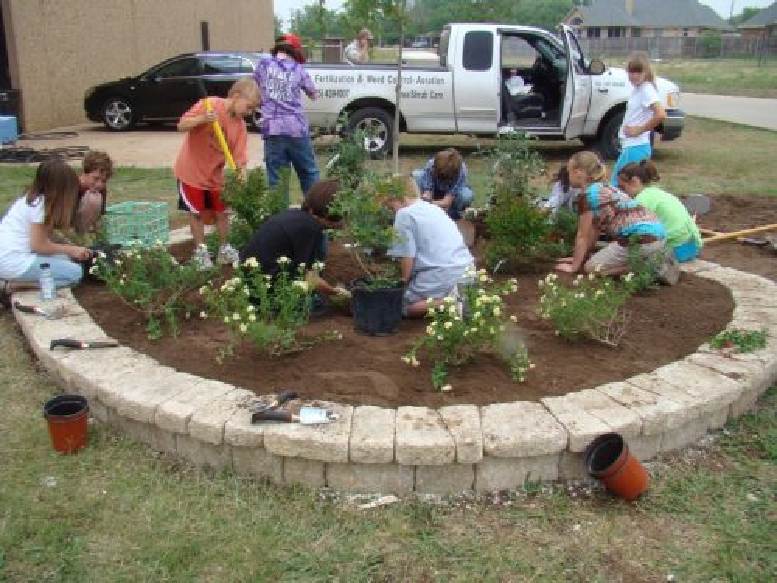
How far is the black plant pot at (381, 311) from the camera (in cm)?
392.0
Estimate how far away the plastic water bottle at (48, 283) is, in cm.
439.1
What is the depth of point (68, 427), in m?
3.16
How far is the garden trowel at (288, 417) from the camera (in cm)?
296.7
